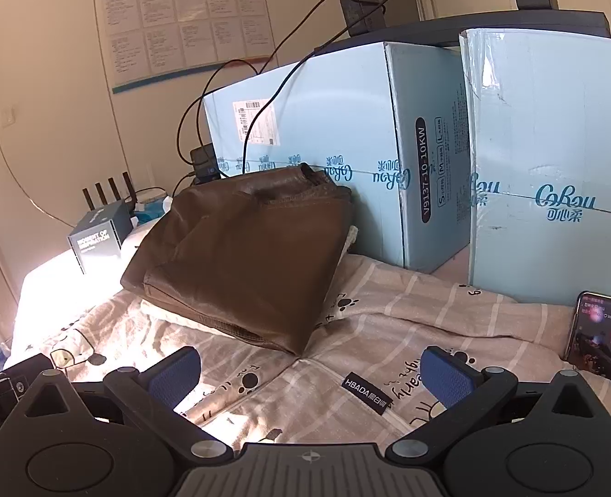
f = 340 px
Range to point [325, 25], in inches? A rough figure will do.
approximately 95 in
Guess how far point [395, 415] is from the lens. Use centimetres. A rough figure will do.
approximately 23 cm
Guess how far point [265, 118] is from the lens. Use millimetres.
approximately 498 mm
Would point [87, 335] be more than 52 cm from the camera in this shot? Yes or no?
no
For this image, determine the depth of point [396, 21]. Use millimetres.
approximately 2938 mm
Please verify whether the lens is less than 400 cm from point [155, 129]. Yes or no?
yes
